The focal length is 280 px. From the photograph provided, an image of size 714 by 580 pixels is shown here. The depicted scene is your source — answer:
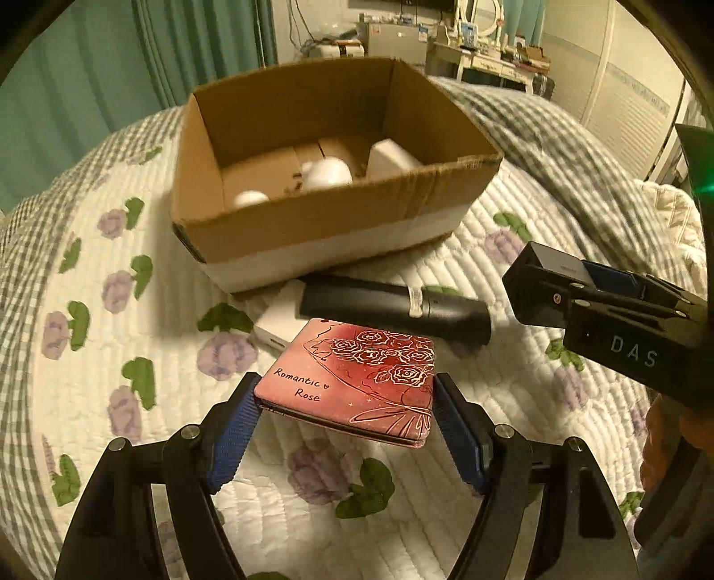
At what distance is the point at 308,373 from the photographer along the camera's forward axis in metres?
0.11

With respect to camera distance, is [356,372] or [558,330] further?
[558,330]

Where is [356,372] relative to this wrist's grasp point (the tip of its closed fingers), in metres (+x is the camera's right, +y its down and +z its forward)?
(0.004, -0.007, -0.021)

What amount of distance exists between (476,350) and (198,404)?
208 mm

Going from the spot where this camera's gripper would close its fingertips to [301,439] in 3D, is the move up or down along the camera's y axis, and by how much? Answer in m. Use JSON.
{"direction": "down", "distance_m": 0.048}

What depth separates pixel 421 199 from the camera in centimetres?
16.1

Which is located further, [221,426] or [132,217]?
[132,217]

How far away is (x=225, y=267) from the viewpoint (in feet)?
0.52

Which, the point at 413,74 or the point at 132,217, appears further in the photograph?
the point at 132,217

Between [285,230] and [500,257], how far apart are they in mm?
194

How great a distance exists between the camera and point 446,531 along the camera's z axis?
11.5 centimetres

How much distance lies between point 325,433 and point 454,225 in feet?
0.64

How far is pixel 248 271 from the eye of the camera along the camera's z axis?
17.2 centimetres

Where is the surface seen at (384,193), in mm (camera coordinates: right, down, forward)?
(22, -63, 145)

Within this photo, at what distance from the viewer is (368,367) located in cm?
11.3

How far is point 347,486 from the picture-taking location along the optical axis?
141mm

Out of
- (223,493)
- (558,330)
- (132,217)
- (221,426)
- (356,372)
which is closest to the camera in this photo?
(221,426)

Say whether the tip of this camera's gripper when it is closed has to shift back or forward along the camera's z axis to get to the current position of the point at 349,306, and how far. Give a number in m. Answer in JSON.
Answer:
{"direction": "forward", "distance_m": 0.059}

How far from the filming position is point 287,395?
0.323ft

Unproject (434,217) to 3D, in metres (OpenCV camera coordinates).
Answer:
(0.066, -0.065, 0.191)

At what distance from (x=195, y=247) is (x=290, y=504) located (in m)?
0.16

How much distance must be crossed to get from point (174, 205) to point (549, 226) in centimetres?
32.4

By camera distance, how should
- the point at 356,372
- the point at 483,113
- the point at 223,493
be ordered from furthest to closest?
1. the point at 483,113
2. the point at 223,493
3. the point at 356,372

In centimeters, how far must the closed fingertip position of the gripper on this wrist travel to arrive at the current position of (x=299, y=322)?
7.2

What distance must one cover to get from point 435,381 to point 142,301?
0.771 ft

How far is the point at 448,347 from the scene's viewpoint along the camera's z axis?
0.662 ft

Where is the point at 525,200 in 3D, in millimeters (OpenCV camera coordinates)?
(196, -116, 239)
